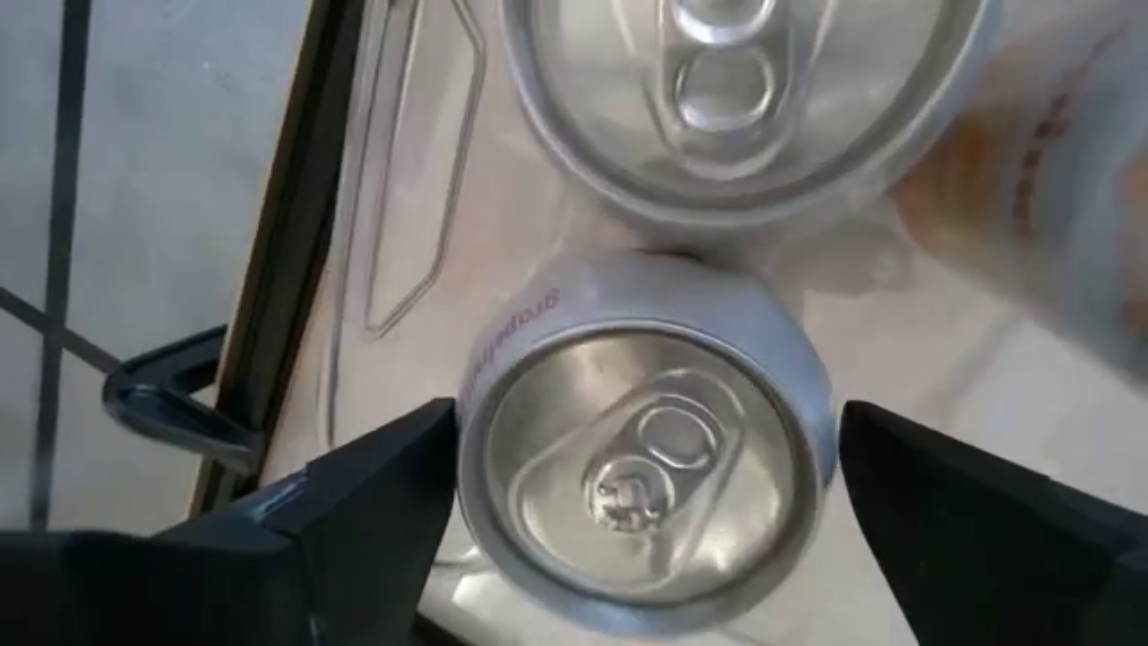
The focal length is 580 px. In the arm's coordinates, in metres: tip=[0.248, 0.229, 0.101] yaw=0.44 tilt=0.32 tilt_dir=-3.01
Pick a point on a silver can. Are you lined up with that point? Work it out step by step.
Silver can: pixel (650, 462)
Where the gripper would land: (632, 430)
Offset right in the picture ≈ 0.007 m
Offset up in the picture ≈ 0.002 m
Picture right, in the arm's axes = (cos(yaw), sin(yaw)) = (cos(0.44), sin(0.44)) = (0.905, 0.426)
Picture up, in the arm's axes = (-sin(yaw), cos(yaw)) = (-0.426, 0.905)
Move = offset right × picture right + offset up × picture up = 0.007 × (0.905, 0.426) + 0.002 × (-0.426, 0.905) = (0.005, 0.005) m
Target = tip + move = (0.248, 0.229) + (0.005, 0.005) = (0.253, 0.234) m
Distance to move = √(0.005² + 0.005²) = 0.007 m
Lined up (within 0.02 m)? 0.007 < 0.02, so yes
